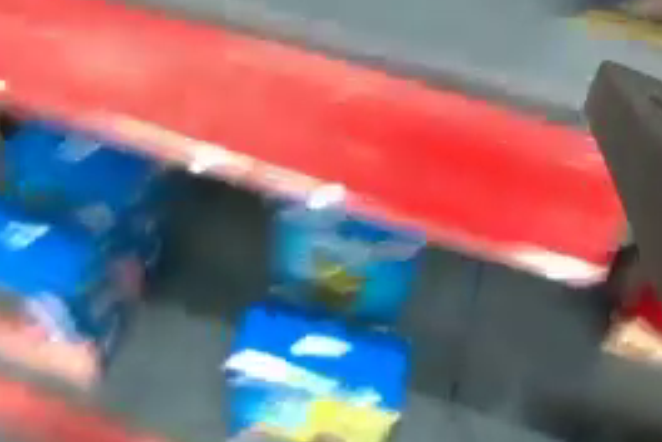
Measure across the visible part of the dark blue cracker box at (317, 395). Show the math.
Real span ≈ 10.2 cm
Edge pixels: (227, 373), (400, 416)
Apparent span = √((400 − 227)² + (416 − 373)²) = 178 px
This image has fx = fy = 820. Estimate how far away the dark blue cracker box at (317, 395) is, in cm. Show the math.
Depth = focal length × real span ÷ apparent span = 820 × 10.2 ÷ 178 = 47.0 cm
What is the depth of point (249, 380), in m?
0.480
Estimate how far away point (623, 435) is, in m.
0.559
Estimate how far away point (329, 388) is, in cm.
46.2
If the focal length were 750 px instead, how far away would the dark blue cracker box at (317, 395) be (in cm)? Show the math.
Depth = focal length × real span ÷ apparent span = 750 × 10.2 ÷ 178 = 43.0 cm
